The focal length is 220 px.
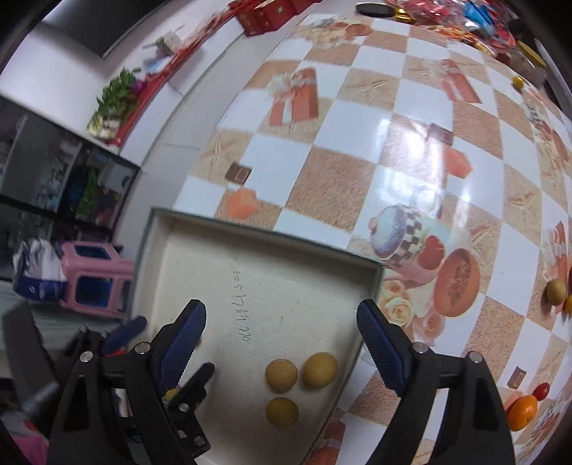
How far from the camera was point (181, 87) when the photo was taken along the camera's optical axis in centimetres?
108.0

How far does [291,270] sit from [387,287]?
0.075 meters

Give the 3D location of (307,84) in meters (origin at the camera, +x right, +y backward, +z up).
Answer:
(0.030, -0.202, 0.183)

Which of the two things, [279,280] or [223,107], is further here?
[223,107]

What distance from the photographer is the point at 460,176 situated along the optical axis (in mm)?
135

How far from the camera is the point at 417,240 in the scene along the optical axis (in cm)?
14.4

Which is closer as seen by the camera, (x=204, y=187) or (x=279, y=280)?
(x=279, y=280)

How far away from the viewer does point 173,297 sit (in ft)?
0.662

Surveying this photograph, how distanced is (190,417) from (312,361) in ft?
0.318

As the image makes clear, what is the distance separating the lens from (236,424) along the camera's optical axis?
157 millimetres

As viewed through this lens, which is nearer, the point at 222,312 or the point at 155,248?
the point at 222,312

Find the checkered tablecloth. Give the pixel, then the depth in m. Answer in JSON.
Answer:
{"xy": [333, 186], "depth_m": 0.175}

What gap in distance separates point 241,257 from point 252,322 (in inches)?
2.17

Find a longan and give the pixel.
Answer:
[556, 292]

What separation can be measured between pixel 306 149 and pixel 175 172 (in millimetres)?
1117

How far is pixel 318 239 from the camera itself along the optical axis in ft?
0.563

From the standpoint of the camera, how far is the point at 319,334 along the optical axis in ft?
0.502

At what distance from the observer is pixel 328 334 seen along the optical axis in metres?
0.151

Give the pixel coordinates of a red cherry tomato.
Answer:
[542,390]

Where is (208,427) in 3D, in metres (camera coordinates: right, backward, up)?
(-0.077, -0.165, -0.196)
